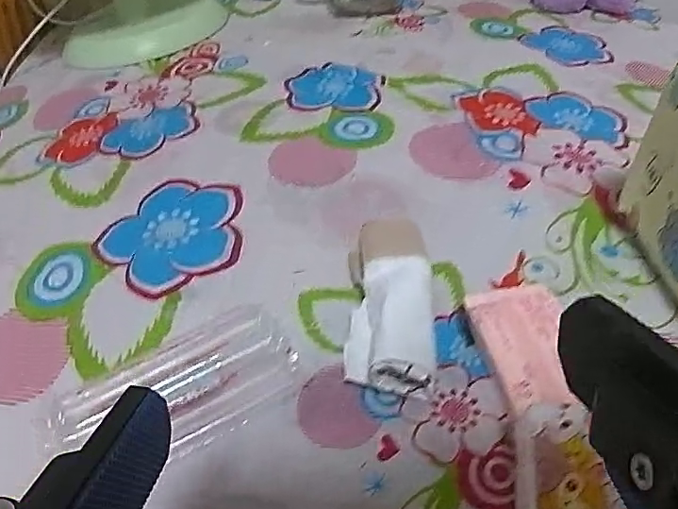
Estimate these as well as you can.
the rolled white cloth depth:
22 cm
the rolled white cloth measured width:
3 cm
